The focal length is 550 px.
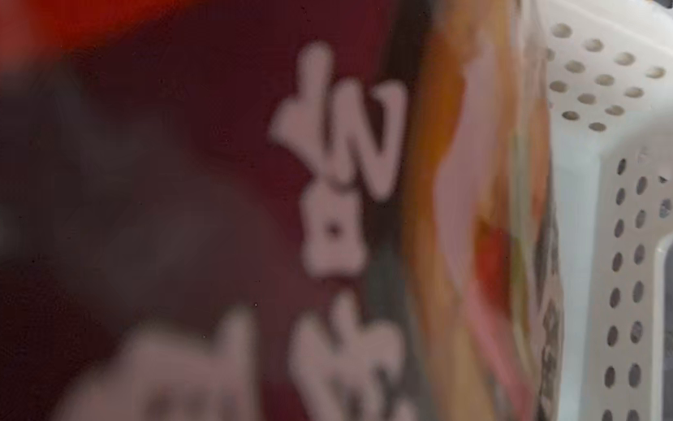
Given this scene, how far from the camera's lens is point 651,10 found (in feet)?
0.60

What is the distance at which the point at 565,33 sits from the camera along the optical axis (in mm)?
199

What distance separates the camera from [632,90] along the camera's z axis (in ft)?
0.69

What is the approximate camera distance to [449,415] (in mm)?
64

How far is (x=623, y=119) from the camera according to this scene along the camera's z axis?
0.743ft

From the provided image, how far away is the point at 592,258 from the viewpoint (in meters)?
0.24

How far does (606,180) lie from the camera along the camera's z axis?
0.807ft
